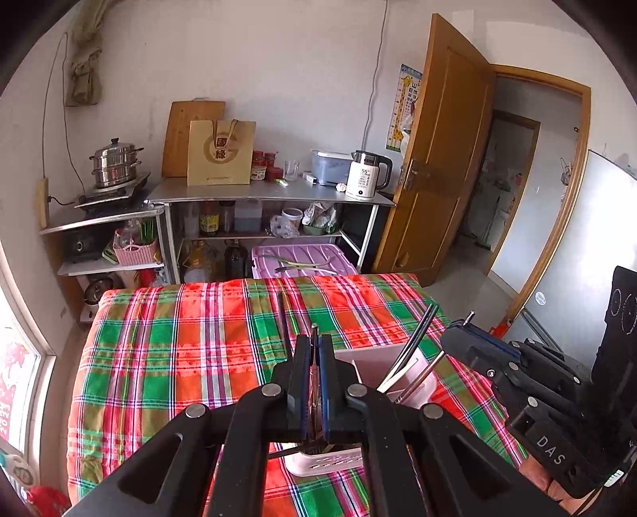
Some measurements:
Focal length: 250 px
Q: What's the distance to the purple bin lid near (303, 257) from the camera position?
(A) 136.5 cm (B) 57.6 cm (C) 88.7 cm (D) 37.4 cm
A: (A) 136.5 cm
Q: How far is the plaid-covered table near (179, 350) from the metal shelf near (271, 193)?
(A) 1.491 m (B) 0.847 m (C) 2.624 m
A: (B) 0.847 m
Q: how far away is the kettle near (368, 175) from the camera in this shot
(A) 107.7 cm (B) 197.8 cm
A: (A) 107.7 cm
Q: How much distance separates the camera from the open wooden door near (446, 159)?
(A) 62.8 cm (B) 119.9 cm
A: (B) 119.9 cm
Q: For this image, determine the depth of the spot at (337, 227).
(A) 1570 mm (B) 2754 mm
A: (A) 1570 mm
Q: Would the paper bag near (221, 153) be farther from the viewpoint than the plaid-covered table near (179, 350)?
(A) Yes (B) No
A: (A) Yes
